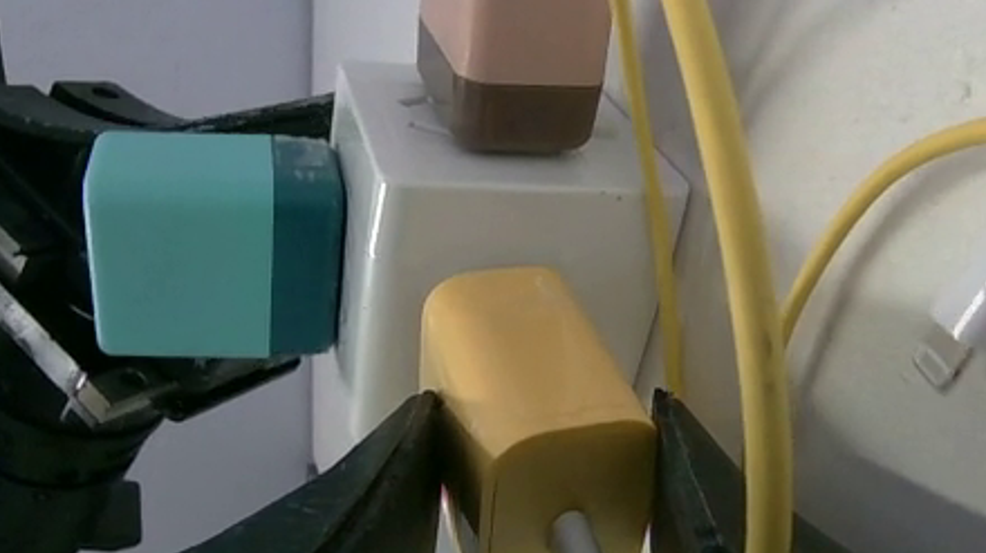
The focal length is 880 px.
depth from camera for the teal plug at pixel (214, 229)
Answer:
Roughly 16.8 cm.
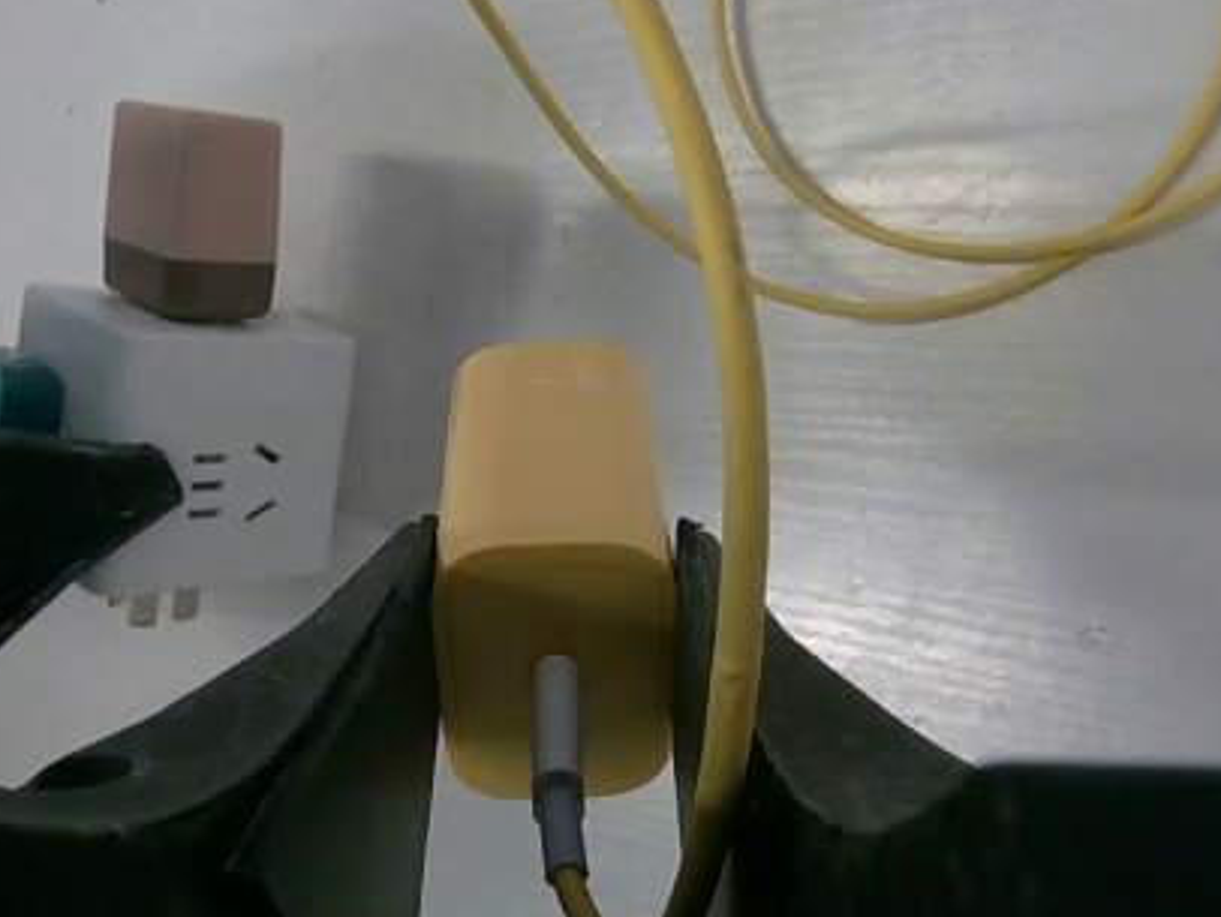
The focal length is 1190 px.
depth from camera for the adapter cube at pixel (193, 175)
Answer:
Roughly 25.5 cm.
